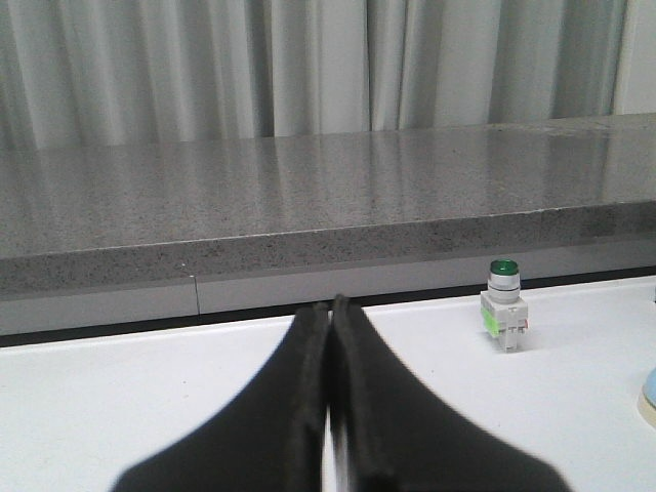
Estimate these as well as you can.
Question: How far apart, point to point, are the point at (x=297, y=117) and the point at (x=48, y=54)? Give it in centimeters. Return JSON.
Answer: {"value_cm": 51.5}

Question: Camera distance of the point at (x=22, y=310)? Give it in centimeters. Return JSON.
Answer: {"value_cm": 50.4}

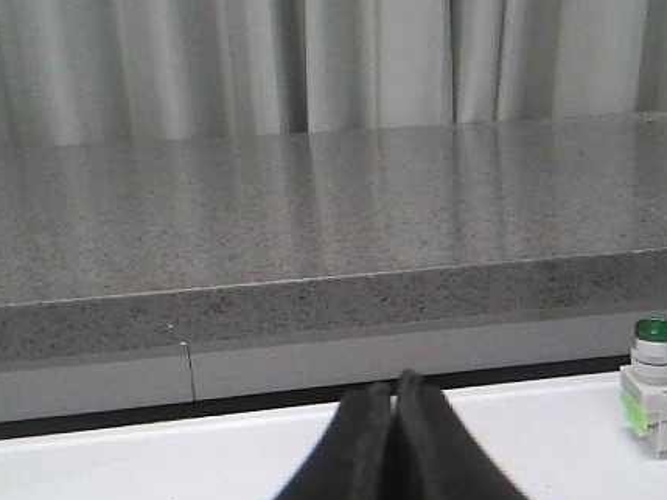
Question: How far apart, point to point, are the point at (x=359, y=334) and the point at (x=574, y=95)? Give it in centimeters. Return JSON.
Answer: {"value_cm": 80.7}

Question: Camera distance of the point at (x=359, y=334)? Give it in centimeters. Return JSON.
Answer: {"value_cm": 53.2}

